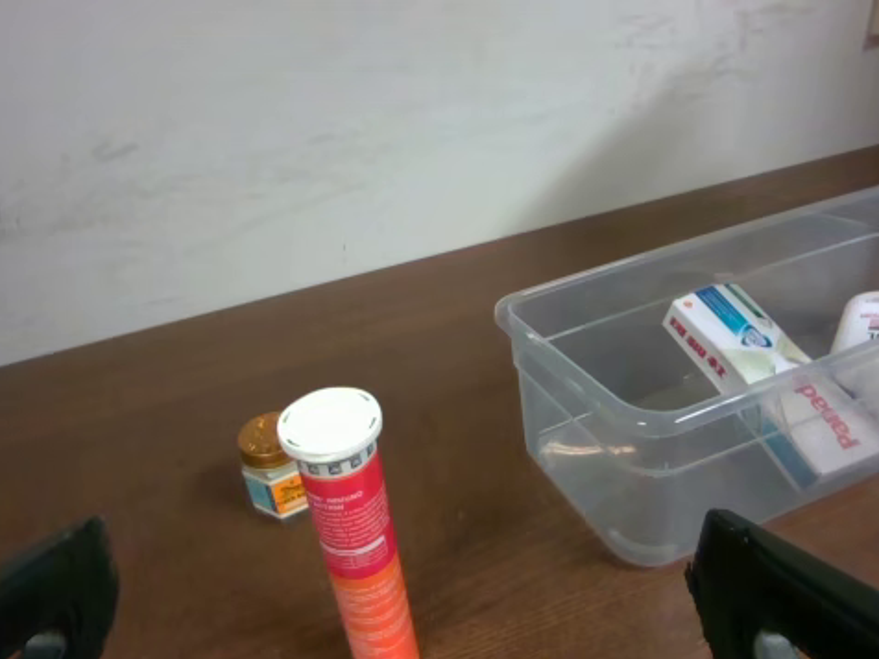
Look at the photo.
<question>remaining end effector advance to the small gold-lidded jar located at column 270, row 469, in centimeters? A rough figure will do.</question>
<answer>19</answer>
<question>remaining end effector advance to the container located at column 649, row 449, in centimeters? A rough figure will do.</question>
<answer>13</answer>
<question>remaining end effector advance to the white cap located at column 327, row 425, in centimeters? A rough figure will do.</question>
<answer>8</answer>
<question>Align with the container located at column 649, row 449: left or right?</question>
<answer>right</answer>
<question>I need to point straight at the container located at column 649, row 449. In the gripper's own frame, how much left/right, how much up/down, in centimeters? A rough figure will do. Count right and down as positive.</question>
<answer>10, 8</answer>
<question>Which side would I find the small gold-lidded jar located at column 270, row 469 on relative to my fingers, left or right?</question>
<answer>left</answer>
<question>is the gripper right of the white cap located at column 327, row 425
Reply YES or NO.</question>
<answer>YES</answer>
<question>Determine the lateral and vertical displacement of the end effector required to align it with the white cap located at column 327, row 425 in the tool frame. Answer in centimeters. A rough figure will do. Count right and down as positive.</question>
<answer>-2, 3</answer>
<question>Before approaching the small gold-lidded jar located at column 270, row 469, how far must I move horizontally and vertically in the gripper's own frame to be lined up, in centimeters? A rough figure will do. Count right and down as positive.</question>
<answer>-8, 14</answer>
